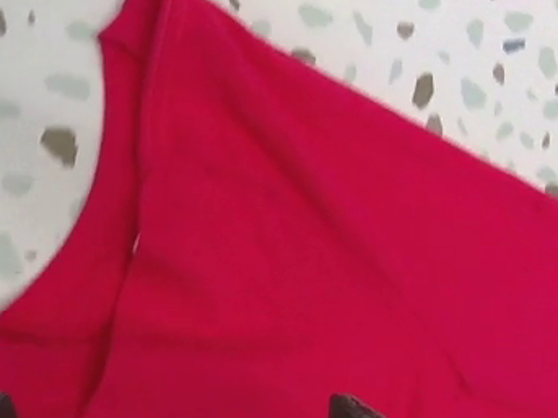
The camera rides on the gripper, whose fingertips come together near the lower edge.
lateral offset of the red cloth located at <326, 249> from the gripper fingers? 7.3 centimeters right.
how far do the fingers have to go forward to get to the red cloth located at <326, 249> About 16.2 centimeters.
